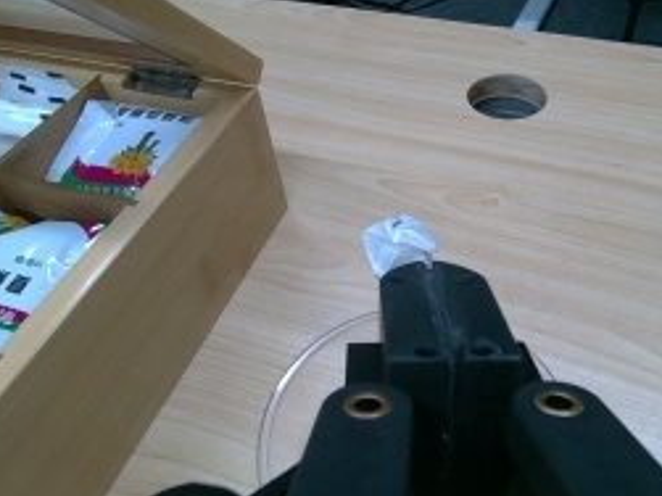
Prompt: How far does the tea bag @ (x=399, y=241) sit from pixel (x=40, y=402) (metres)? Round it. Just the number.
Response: 0.12

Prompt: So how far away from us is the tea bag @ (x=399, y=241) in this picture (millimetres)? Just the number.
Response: 147

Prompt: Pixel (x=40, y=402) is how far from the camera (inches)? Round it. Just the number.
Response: 7

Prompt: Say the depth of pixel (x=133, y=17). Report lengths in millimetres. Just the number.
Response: 192

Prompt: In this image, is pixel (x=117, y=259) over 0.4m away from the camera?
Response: no

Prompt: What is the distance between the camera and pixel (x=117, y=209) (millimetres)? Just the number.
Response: 221

